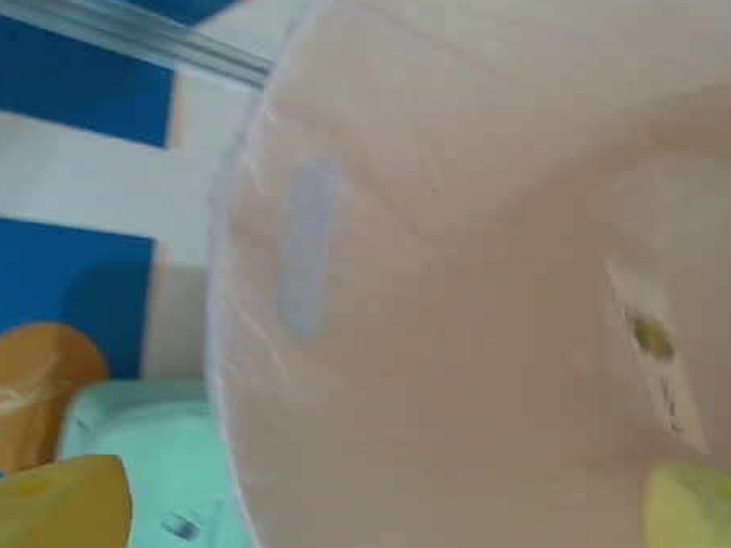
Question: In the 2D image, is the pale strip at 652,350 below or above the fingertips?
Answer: Above.

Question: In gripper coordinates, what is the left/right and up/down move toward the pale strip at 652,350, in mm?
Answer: 159 mm right, 142 mm down.

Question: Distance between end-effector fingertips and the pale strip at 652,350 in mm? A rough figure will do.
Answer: Around 323 mm.

